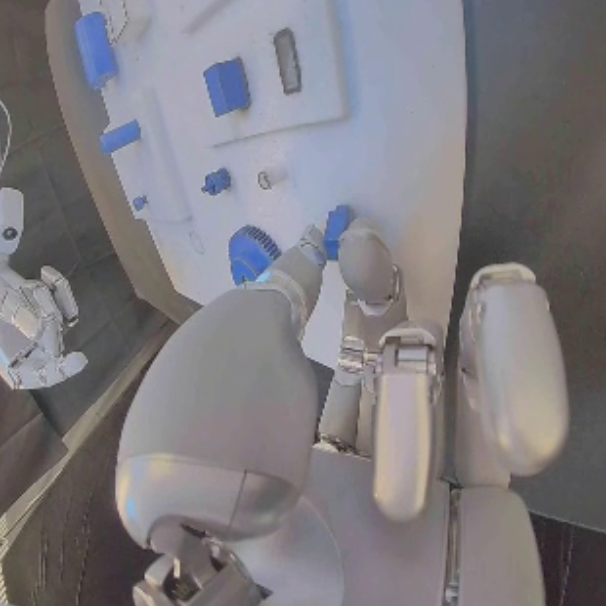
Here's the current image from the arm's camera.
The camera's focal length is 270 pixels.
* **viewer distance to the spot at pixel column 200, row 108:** 15.9 cm.
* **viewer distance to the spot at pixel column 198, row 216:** 23.9 cm.
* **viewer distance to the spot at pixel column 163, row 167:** 21.1 cm.
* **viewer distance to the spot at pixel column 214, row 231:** 23.6 cm.
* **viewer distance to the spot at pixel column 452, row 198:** 10.1 cm.
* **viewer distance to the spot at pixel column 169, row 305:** 48.6 cm.
